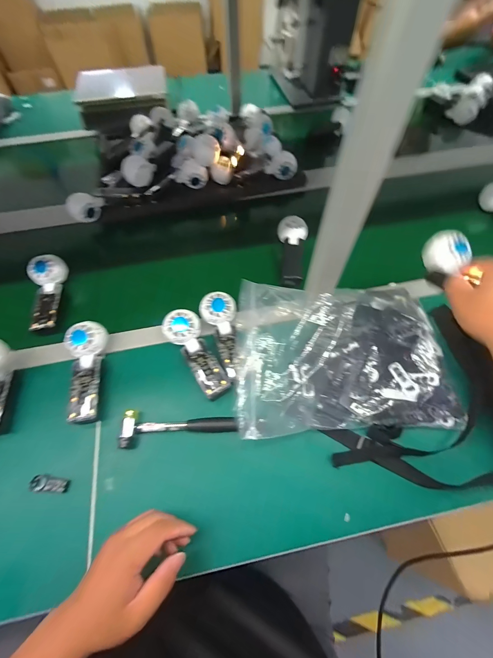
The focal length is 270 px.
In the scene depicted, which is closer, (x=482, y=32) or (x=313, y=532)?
(x=313, y=532)

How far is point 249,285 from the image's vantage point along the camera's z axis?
49.2 cm

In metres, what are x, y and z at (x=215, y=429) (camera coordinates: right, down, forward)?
(-0.052, 0.166, 0.440)

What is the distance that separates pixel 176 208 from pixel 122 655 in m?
0.83

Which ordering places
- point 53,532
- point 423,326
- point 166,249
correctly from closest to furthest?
1. point 53,532
2. point 423,326
3. point 166,249

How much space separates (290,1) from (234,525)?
155.3cm

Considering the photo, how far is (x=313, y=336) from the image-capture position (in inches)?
15.97

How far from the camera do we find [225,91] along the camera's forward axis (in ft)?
3.44

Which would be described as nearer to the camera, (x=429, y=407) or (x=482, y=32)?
(x=429, y=407)

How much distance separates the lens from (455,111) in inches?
34.59

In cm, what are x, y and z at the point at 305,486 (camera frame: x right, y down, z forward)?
(9.8, 26.3, 44.2)

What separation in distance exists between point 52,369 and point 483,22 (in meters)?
1.83

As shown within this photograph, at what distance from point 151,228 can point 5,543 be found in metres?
0.74

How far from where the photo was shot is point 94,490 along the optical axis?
1.316ft

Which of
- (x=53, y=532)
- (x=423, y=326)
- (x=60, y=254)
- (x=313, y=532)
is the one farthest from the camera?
(x=60, y=254)

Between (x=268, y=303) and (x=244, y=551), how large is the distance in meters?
0.39

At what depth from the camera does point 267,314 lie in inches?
18.02

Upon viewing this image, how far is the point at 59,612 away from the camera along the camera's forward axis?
284 mm

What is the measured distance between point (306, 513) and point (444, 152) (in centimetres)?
131.9

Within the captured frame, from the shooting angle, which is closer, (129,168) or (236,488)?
(236,488)

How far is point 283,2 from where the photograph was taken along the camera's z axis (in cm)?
93.0

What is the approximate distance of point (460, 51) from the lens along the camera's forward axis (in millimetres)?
1327

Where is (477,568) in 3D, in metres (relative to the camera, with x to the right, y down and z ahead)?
(0.528, 0.546, 0.606)
